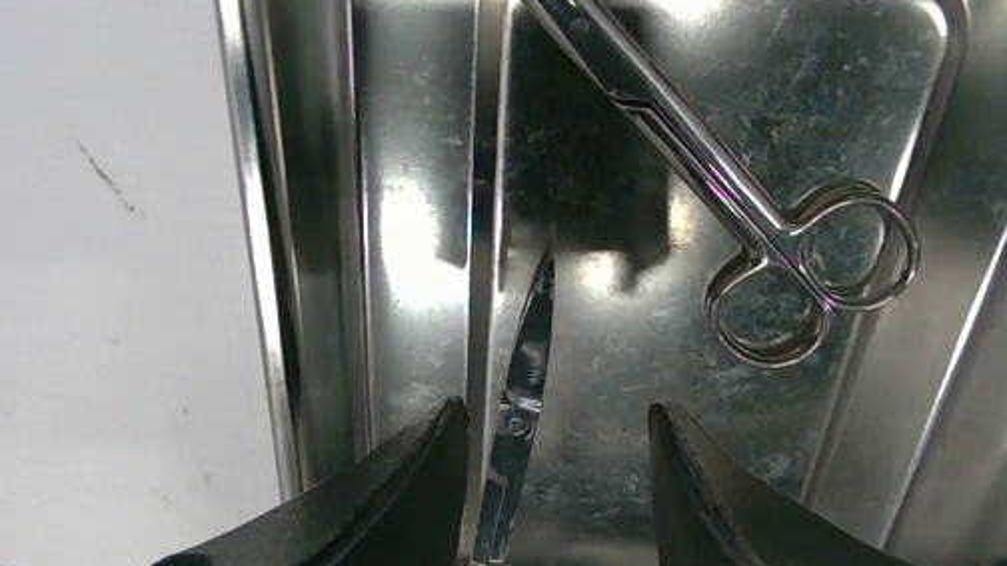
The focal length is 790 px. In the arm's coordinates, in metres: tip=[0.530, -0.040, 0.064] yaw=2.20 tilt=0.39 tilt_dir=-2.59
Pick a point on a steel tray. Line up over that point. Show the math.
Steel tray: pixel (282, 237)
Going straight down, the gripper lands at: (563, 320)
Offset right in the image ~ -0.044 m
Offset up in the image ~ 0.040 m
Image right, in the arm's axes = (cos(yaw), sin(yaw)) = (cos(2.20), sin(2.20)) = (-0.589, 0.808)
Image up, in the arm's axes = (-sin(yaw), cos(yaw)) = (-0.808, -0.589)
Move = offset right * image right + offset up * image up = -0.044 * (-0.589, 0.808) + 0.040 * (-0.808, -0.589) = (-0.006, -0.059) m
Goal = tip + move = (0.530, -0.040) + (-0.006, -0.059) = (0.524, -0.099) m
Distance to move = sqrt((-0.006)**2 + (-0.059)**2) = 0.059 m
Lined up before moving (within 0.02 m)? 0.059 >= 0.02, so no
